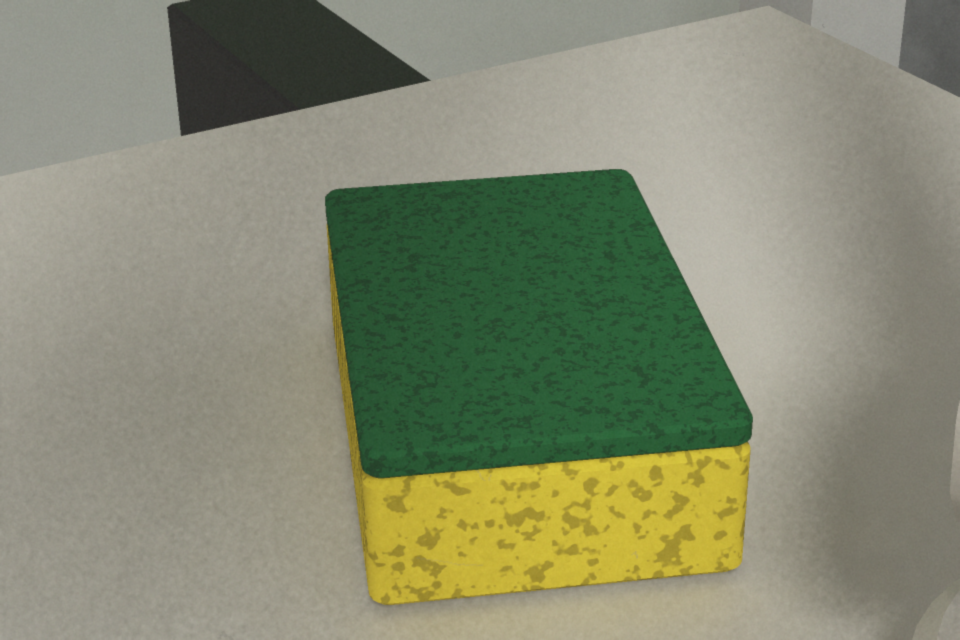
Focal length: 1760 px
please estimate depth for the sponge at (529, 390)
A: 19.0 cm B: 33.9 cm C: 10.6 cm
B
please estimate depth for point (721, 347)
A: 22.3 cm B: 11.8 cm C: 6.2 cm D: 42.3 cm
D
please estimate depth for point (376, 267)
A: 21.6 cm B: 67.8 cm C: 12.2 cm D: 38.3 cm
D
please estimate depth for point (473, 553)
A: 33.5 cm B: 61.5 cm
A
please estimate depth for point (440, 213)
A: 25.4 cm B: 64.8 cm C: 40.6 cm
C
